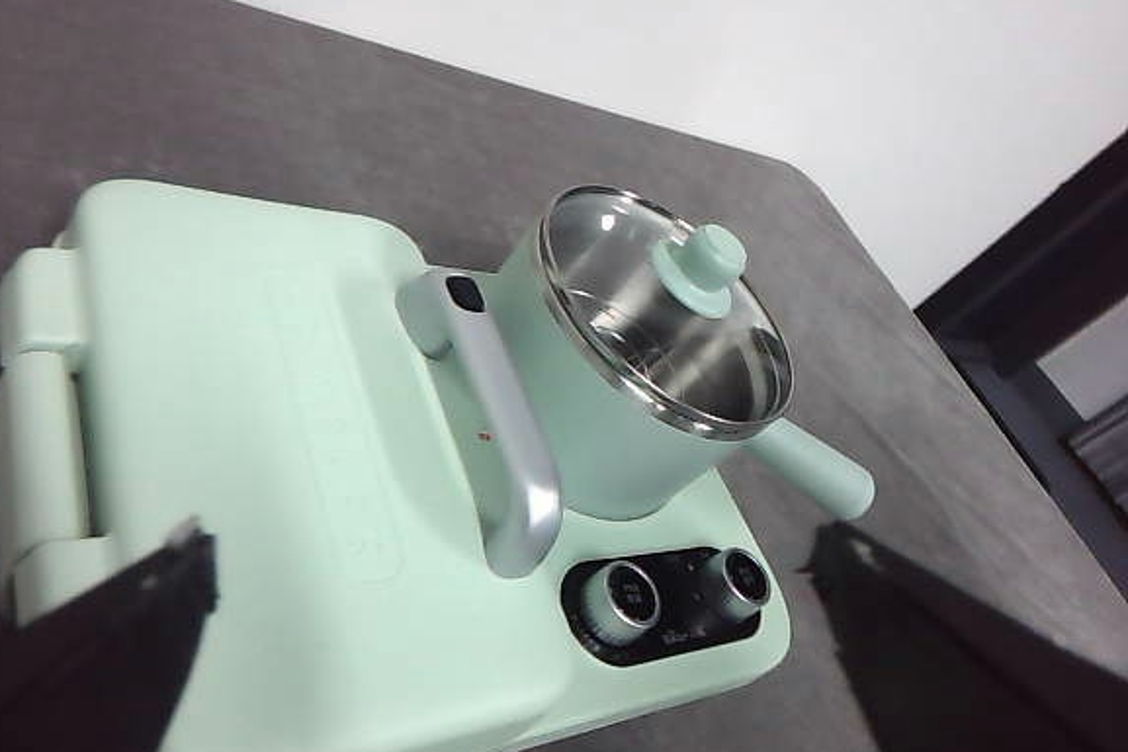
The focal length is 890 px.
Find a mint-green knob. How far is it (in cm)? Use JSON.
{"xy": [700, 266], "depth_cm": 42.2}
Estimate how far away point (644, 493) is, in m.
0.438
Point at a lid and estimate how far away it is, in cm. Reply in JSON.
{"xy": [648, 286], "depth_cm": 43.6}
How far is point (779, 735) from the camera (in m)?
0.502
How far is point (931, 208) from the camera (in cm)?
135.8
